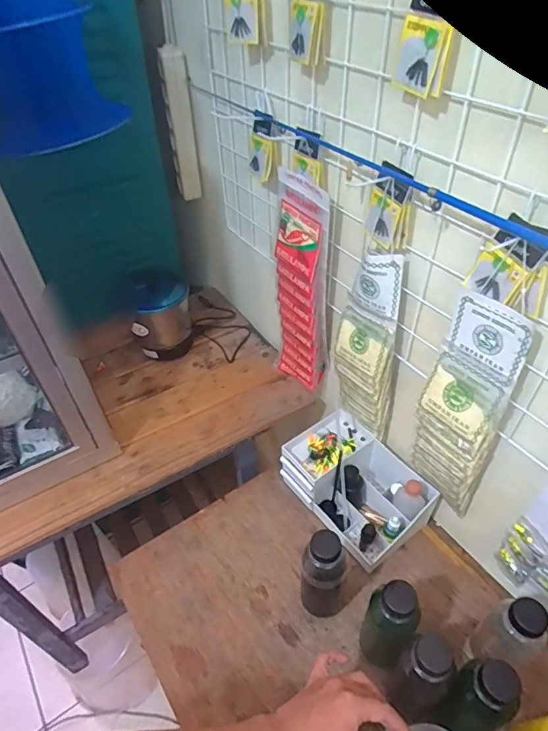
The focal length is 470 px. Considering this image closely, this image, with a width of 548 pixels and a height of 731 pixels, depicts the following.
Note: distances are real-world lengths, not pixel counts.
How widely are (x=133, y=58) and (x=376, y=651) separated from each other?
958mm

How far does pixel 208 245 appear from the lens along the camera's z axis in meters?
1.10

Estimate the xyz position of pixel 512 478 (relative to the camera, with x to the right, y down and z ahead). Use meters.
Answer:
(0.314, 0.149, 0.623)

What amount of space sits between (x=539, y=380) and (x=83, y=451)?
670mm

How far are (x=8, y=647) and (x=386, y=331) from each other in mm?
1396

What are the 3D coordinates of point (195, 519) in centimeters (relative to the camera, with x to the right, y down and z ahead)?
(-13.9, 27.1, 83.4)

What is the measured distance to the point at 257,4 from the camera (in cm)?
59.5

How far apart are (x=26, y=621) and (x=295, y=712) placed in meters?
0.66

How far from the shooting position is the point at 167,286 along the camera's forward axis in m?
1.19

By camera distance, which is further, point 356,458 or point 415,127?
point 356,458

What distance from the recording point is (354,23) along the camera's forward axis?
52.0 cm

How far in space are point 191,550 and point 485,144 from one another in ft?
2.35

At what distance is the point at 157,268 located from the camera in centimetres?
113.5

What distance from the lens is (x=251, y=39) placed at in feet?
2.03

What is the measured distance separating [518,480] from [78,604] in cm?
97.2

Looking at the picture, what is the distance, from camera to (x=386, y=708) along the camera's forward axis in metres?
0.50

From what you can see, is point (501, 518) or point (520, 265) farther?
point (501, 518)

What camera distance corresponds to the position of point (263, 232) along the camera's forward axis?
884 mm

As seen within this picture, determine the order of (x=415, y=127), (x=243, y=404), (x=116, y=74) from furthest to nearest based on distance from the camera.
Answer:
(x=243, y=404) → (x=116, y=74) → (x=415, y=127)

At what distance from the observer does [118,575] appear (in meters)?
0.77

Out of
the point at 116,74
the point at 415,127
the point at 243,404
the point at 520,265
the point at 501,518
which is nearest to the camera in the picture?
the point at 520,265

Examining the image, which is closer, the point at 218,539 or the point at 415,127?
the point at 415,127

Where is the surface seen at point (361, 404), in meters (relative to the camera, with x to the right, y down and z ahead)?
(0.145, 0.065, 0.782)
